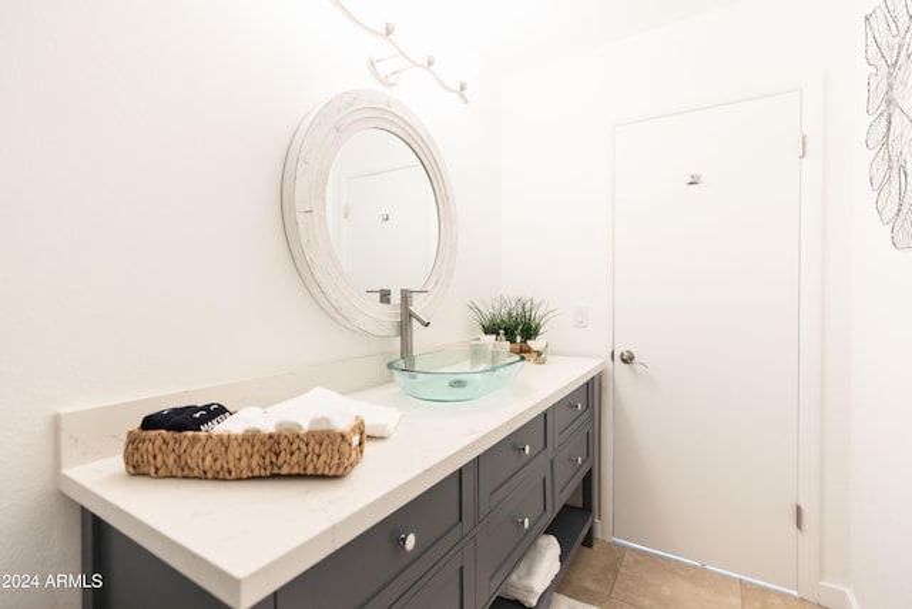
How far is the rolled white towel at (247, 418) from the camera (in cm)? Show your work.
Edges: (212, 429), (274, 426)
Actual size ~ 11.9 cm
Apparent size = sqrt((274 - 212)**2 + (429 - 426)**2) = 62 px
Focal length ~ 430 px
Depth = focal length * actual size / apparent size = 430 * 11.9 / 62 = 82.5 cm
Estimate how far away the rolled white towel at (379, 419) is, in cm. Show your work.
Edges: (356, 412), (402, 412)
Actual size ~ 10.6 cm
Apparent size = 402 - 356 = 46 px
Depth = focal length * actual size / apparent size = 430 * 10.6 / 46 = 99.1 cm
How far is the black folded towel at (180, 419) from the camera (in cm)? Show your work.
Edges: (140, 423), (232, 414)
Actual size ~ 17.5 cm
Apparent size = sqrt((232 - 140)**2 + (423 - 414)**2) = 92 px
Depth = focal length * actual size / apparent size = 430 * 17.5 / 92 = 81.8 cm
